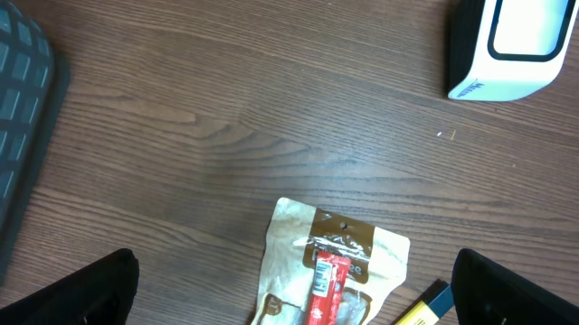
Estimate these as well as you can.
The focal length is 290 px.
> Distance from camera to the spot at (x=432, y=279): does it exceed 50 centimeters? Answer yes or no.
no
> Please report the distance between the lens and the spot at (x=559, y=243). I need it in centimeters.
roughly 33.4 centimeters
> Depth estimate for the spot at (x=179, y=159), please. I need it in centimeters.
roughly 32.6 centimeters
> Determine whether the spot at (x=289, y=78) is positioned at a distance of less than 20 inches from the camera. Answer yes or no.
yes
